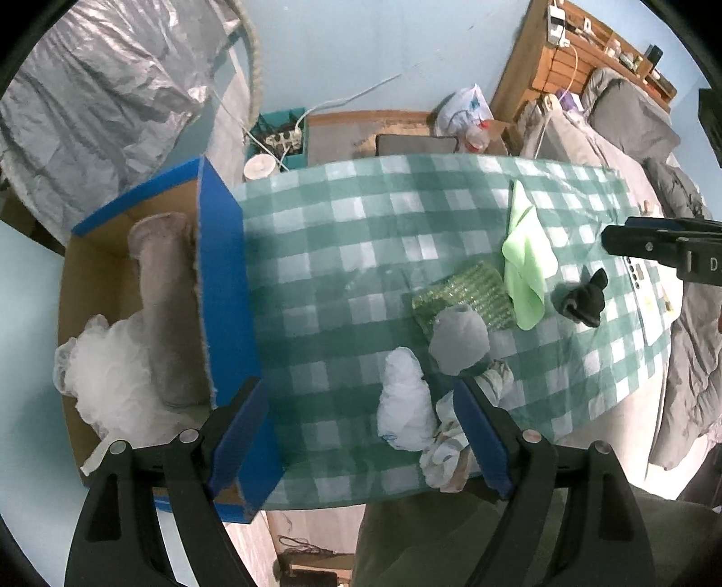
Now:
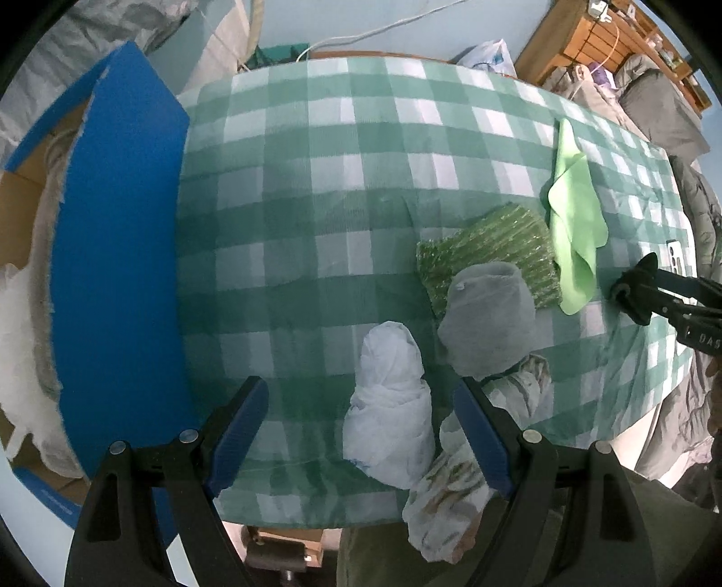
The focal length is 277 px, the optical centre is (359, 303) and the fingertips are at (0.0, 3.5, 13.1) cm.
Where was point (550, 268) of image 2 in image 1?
[505, 301]
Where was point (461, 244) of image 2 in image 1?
[439, 295]
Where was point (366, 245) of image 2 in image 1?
[381, 303]
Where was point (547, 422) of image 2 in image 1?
[522, 409]
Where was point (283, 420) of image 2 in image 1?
[335, 419]
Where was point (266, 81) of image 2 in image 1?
[297, 182]
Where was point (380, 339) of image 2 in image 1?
[395, 357]
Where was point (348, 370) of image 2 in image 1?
[377, 380]
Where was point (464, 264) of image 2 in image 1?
[441, 308]
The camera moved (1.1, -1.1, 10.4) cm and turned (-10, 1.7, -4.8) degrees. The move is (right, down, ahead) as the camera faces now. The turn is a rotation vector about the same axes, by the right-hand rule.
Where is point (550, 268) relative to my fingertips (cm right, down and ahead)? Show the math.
Match in image 1: (505, 301)
Lens distortion: too large to triangulate
Depth ≈ 16.4 cm
Right of the camera ≈ 13.9 cm
Down from the camera ≈ -2.5 cm
Offset = (right, down, depth) - fingertips = (13.9, -2.5, 16.4) - (0.0, 3.5, 13.1) = (13.9, -6.0, 3.3) cm
Is that point where the fingertips would close? no
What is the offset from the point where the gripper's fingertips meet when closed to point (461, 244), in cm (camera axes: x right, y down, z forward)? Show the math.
Match in image 1: (439, 295)
Lens distortion: too large to triangulate
Depth ≈ 15.7 cm
Right of the camera ≈ 6.2 cm
Down from the camera ≈ -3.6 cm
Offset = (right, down, depth) - fingertips = (6.2, -3.6, 15.7) - (0.0, 3.5, 13.1) = (6.2, -7.1, 2.6) cm
Is that point where the fingertips would close? no
